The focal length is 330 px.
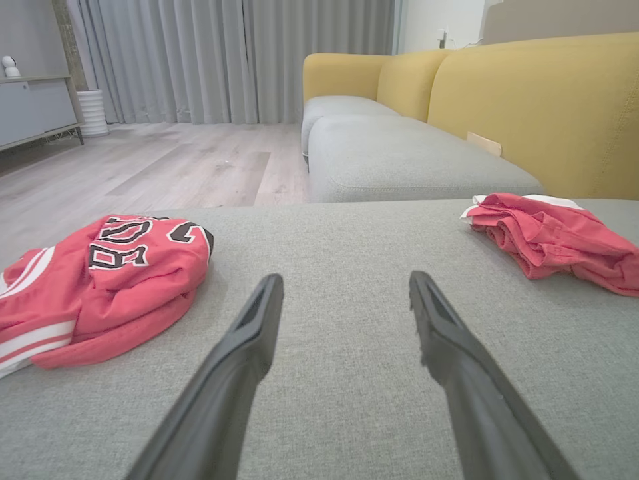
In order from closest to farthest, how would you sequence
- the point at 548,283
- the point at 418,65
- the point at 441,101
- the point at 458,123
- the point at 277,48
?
the point at 548,283
the point at 458,123
the point at 441,101
the point at 418,65
the point at 277,48

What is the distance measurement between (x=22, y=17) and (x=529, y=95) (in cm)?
352.6

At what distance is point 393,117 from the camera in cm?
154.1

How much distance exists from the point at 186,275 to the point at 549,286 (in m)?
0.331

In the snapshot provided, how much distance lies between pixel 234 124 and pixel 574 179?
3520 mm

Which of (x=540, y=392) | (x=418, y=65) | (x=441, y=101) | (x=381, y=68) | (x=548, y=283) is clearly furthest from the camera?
(x=381, y=68)

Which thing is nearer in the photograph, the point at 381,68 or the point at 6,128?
the point at 6,128

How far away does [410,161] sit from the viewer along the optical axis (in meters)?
0.812

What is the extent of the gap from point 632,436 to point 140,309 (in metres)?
0.355

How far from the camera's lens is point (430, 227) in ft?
1.354

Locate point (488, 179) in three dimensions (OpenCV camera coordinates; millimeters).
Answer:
(402, -146, 748)

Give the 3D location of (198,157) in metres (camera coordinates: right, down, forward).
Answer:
(-0.838, -0.569, 2.340)

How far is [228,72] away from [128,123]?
49.84 inches

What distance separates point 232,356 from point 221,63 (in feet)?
13.158

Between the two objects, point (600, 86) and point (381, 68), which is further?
point (381, 68)

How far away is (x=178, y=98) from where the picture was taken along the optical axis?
3.629 meters

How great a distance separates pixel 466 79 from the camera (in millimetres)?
1270

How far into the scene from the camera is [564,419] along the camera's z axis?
7.61 inches

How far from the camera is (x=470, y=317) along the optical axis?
10.46 inches

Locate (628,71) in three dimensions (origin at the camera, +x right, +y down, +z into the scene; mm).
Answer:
(637, -350, 609)

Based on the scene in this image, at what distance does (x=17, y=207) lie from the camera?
1.536m

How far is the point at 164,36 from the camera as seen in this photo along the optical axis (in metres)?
3.363
